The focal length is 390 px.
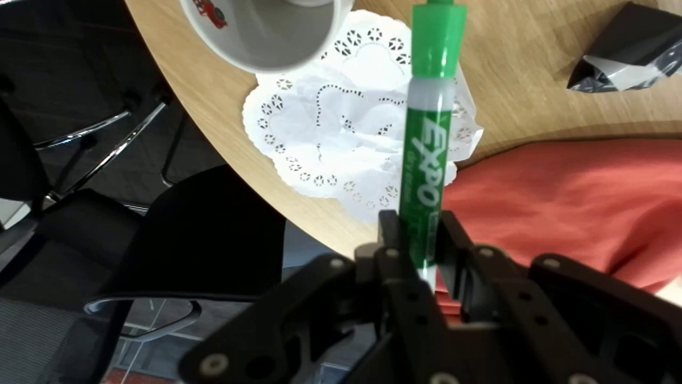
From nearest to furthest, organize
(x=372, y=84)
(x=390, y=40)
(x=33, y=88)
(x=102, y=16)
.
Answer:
(x=390, y=40) < (x=372, y=84) < (x=102, y=16) < (x=33, y=88)

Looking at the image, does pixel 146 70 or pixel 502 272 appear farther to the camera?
pixel 146 70

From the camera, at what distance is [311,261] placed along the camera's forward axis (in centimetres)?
12.1

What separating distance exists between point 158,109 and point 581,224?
54.17 inches

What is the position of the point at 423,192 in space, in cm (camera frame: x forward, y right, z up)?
(14.6, 3.0, 0.0)

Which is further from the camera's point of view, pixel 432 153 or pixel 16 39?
pixel 16 39

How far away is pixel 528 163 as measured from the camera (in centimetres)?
35.5

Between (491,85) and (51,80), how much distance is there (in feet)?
5.725

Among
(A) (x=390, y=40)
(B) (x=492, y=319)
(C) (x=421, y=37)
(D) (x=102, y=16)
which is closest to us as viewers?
(B) (x=492, y=319)

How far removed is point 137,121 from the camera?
1547mm

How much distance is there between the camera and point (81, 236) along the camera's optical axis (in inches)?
50.68

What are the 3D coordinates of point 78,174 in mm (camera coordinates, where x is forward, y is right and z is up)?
(1817, -1234, 87)

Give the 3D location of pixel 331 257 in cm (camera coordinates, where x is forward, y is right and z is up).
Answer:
(12.0, -0.4, -2.0)

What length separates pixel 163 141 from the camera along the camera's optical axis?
1.645 meters

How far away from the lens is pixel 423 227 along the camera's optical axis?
0.497 feet

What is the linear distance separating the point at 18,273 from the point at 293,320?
5.224 feet

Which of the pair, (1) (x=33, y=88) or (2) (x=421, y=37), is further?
(1) (x=33, y=88)

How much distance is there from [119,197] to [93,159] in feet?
1.204

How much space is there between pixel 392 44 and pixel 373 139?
98 millimetres

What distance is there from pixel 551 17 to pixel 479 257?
228 mm

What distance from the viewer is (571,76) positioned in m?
0.299

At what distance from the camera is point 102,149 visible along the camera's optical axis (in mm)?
1688

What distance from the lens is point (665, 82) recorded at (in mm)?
294
